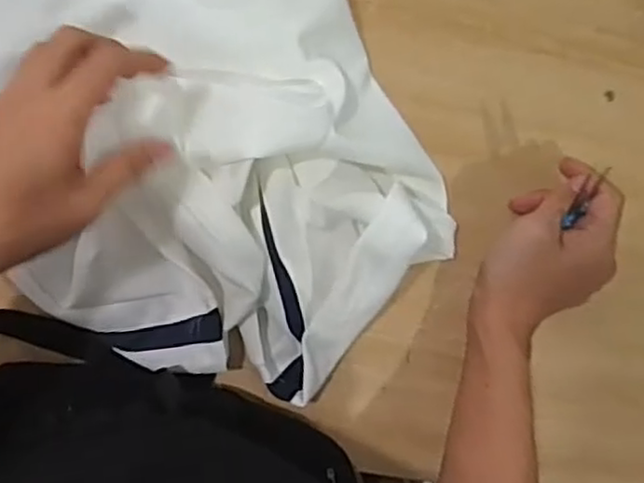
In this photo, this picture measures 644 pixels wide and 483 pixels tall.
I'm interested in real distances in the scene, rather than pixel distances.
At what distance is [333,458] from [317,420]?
34mm

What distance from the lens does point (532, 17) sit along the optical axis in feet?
1.928

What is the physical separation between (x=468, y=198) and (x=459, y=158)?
0.108 feet

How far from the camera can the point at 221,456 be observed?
398 millimetres

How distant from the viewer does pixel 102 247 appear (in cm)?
46.1

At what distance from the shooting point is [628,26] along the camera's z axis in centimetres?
61.5

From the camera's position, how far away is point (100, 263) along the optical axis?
18.25 inches

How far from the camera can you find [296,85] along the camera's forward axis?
48.4 centimetres

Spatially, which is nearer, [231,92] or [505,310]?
[231,92]

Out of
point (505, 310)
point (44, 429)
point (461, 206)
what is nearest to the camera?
point (44, 429)

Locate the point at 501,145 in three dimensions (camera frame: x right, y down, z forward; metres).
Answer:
(0.147, -0.082, 0.588)

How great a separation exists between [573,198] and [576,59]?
0.153 meters

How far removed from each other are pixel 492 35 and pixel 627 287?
0.839 ft

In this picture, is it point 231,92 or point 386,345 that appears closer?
point 231,92

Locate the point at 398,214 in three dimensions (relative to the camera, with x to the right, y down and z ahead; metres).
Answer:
(0.050, -0.020, 0.477)

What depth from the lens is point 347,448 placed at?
57.0cm

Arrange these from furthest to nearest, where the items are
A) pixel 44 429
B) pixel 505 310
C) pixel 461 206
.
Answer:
pixel 461 206 > pixel 505 310 > pixel 44 429

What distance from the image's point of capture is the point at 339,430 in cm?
56.8

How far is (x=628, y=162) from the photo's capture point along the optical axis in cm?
62.4

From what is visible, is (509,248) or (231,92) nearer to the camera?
(231,92)

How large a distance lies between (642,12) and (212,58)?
389 mm

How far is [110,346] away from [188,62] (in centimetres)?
21.7

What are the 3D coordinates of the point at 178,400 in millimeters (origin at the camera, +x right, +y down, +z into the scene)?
(-97, 104, 462)
